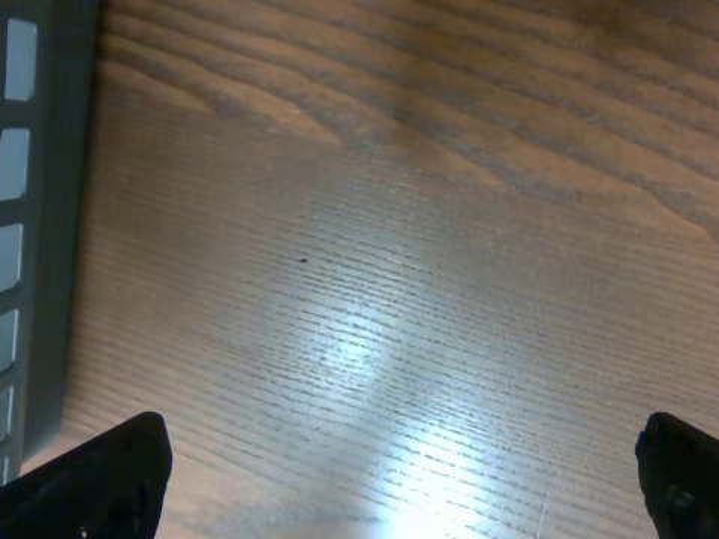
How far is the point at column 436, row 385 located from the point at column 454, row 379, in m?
0.009 m
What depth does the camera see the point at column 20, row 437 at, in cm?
23.7 cm
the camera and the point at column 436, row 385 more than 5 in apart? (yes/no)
Yes
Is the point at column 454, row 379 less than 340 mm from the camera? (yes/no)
Yes
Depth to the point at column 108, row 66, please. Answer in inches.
8.9 in
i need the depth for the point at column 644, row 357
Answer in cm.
20.9 cm
